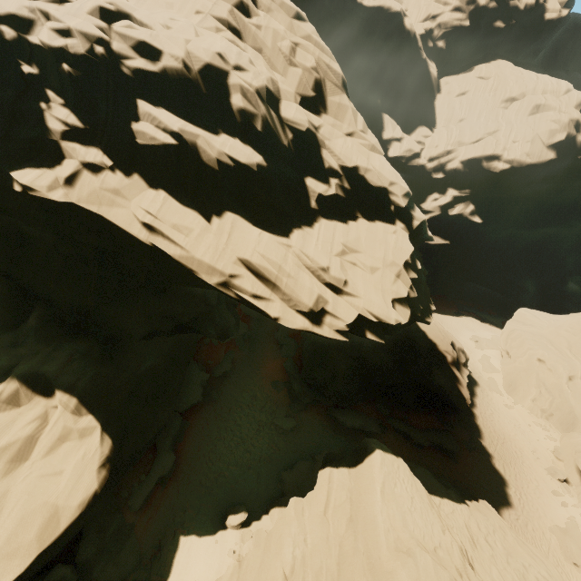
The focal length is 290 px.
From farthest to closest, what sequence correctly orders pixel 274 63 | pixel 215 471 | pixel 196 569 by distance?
pixel 215 471
pixel 274 63
pixel 196 569

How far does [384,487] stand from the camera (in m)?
13.3

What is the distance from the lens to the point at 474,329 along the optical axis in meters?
55.1

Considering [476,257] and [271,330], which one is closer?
[271,330]

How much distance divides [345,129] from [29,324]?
63.0ft

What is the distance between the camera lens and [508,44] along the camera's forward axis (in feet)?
182

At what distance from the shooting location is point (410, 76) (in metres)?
53.8

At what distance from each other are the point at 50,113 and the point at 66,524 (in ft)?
53.9

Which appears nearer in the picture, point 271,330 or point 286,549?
point 286,549

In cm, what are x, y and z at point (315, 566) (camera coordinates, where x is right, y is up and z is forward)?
(99, -1097, 1152)

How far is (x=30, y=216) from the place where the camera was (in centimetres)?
1273

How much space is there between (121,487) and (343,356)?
1826 cm

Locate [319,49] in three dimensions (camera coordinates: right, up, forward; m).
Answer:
(1.66, 14.03, 16.91)

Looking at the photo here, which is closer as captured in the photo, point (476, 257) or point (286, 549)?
point (286, 549)

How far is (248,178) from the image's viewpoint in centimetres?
1377

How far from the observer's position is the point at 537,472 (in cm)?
2658

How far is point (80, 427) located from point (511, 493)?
32128 millimetres

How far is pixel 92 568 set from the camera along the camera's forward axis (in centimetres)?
1264

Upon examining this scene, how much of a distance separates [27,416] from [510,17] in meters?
85.5

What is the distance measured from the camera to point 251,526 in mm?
15852

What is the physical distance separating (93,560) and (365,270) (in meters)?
18.2

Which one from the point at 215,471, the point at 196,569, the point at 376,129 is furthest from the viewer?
the point at 376,129

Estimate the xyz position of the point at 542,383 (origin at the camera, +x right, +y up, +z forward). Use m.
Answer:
(28.18, -10.41, 32.50)
